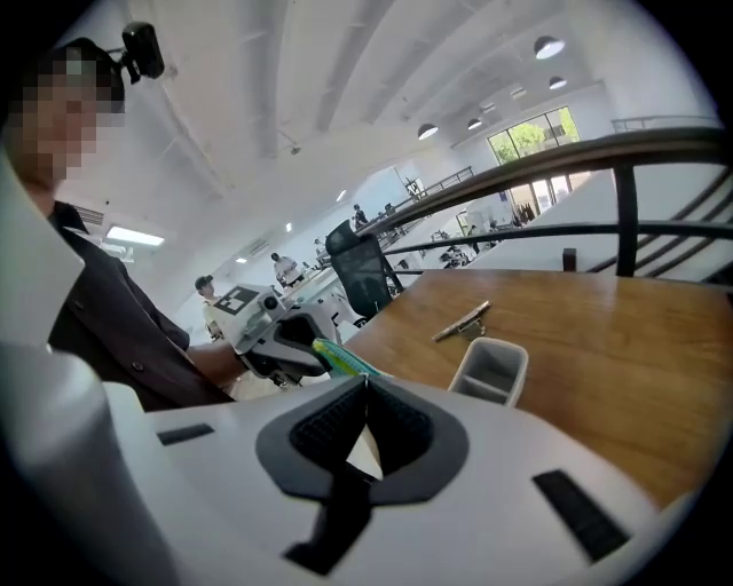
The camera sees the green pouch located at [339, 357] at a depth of 14.0 centimeters.
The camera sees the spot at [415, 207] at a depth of 78.2 centimeters.
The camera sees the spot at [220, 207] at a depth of 308.5 centimeters.
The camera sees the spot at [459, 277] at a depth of 59.6 centimeters.
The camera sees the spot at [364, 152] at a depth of 422.3 centimeters.
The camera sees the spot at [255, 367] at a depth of 18.7 centimeters.
